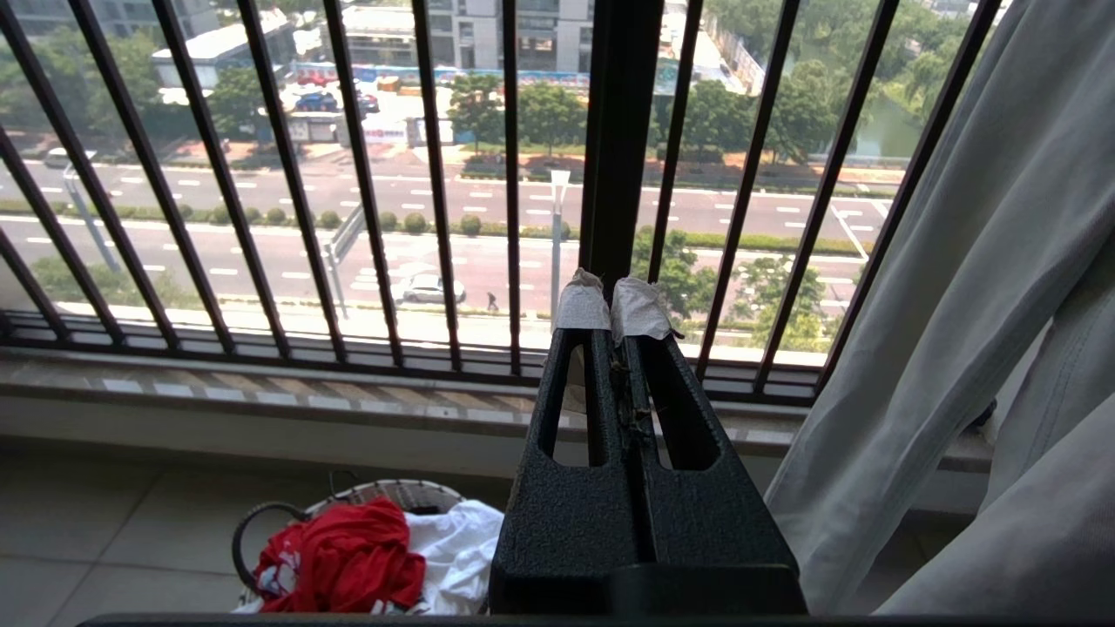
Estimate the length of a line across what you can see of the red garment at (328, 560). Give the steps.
True size ≈ 21.6 cm
Endpoints: (255, 570), (407, 550)
Size in pixels = √((407 − 255)² + (570 − 550)²) = 153 px
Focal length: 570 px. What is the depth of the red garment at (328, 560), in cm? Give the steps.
Depth = focal length × true size ÷ size in pixels = 570 × 21.6 ÷ 153 = 80.5 cm
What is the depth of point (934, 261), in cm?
50.7
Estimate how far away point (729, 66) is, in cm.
80.2
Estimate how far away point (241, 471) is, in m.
1.340
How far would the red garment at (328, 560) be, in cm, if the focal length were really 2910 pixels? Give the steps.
Depth = focal length × true size ÷ size in pixels = 2910 × 21.6 ÷ 153 = 410.8 cm
